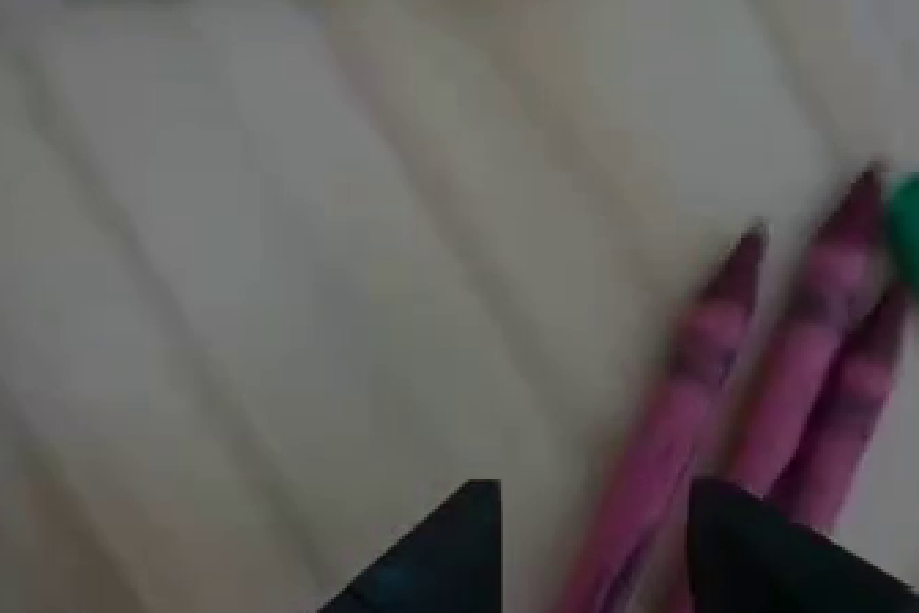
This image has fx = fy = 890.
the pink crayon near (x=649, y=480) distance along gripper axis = 0.8 in.
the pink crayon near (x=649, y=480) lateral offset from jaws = 0.4 in to the right.
